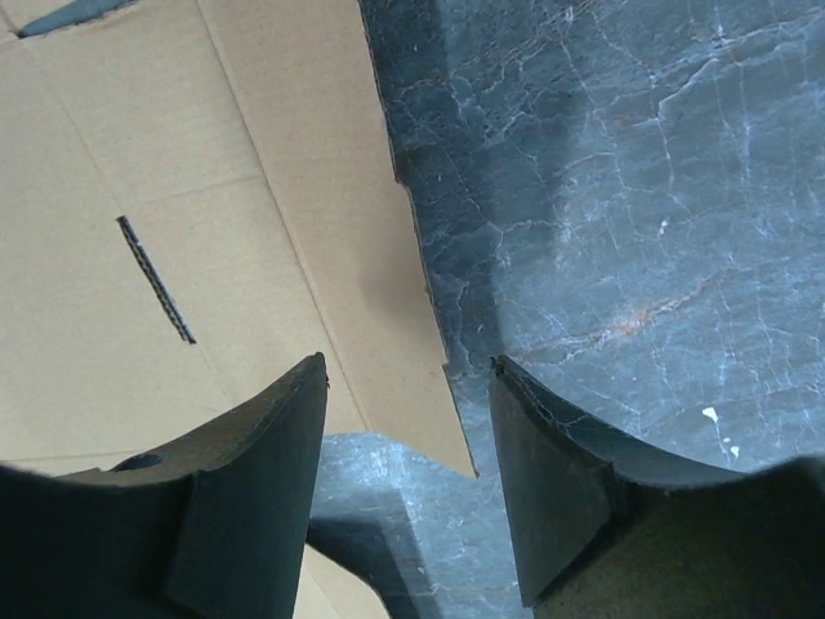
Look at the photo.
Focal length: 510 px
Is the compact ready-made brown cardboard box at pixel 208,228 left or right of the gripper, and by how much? Left by 7.4 cm
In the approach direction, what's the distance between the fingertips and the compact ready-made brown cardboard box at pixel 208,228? 6.0 cm
